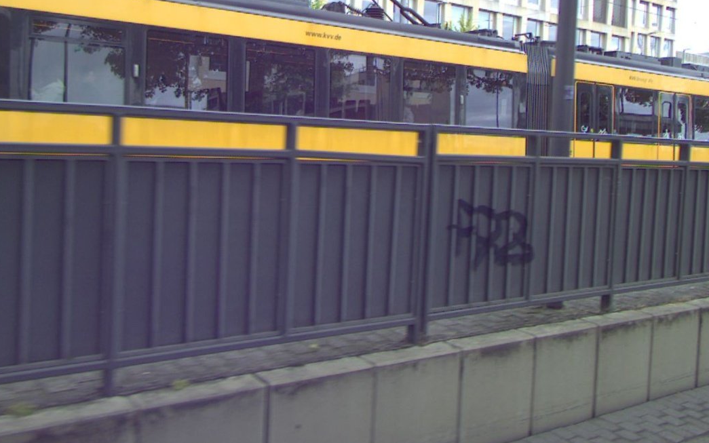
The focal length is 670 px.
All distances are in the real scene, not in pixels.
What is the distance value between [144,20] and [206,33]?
42.5 inches

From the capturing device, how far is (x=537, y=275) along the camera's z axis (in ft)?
12.0

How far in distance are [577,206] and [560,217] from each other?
148 millimetres

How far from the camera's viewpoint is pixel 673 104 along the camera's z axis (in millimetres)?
19523

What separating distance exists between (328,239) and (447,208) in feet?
2.19

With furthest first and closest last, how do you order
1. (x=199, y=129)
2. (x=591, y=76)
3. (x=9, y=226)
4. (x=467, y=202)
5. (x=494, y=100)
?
1. (x=494, y=100)
2. (x=591, y=76)
3. (x=199, y=129)
4. (x=467, y=202)
5. (x=9, y=226)

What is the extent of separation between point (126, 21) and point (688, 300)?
838cm

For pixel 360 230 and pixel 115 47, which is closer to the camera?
pixel 360 230

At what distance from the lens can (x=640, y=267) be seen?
4.20 m

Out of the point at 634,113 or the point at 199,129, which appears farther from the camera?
the point at 634,113

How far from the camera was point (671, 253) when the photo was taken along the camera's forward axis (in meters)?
4.36

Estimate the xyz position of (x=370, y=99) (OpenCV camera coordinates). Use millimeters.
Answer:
(319, -2425, 13779)

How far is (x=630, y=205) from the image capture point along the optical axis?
4.08 meters

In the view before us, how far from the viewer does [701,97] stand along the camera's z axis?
74.9ft

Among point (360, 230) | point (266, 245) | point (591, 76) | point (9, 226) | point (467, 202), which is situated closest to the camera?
point (9, 226)

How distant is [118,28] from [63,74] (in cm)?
139

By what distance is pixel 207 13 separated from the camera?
10.5 metres

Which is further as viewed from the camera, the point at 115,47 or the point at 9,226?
the point at 115,47

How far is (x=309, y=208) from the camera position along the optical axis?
8.82 feet

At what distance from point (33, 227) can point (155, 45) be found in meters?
10.4

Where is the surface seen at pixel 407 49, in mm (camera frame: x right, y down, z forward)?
(1034, -3291, 13207)

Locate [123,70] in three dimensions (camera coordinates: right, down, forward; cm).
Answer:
(-352, -221, 975)

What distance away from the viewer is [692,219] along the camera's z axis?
4.53 meters
